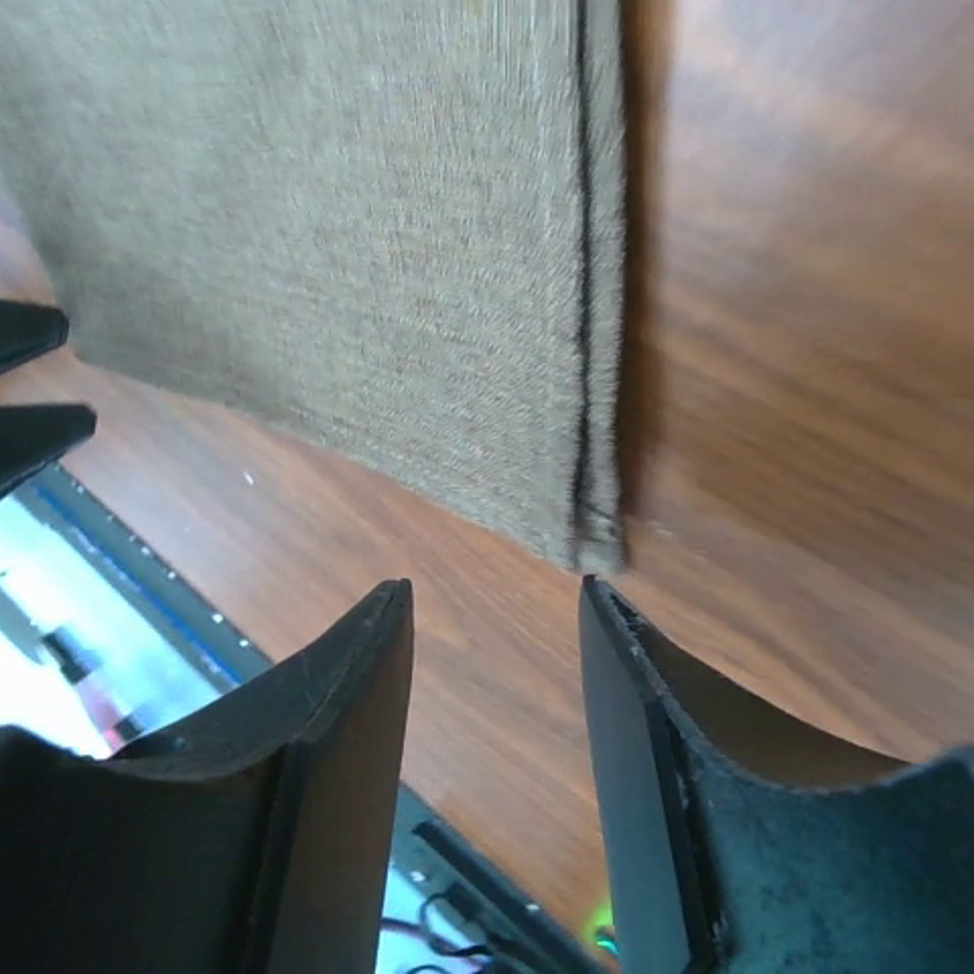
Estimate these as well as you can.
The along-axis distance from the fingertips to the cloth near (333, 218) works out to 9 centimetres.
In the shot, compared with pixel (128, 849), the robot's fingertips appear higher.
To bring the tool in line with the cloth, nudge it left.
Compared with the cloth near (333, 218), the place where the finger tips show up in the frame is lower.
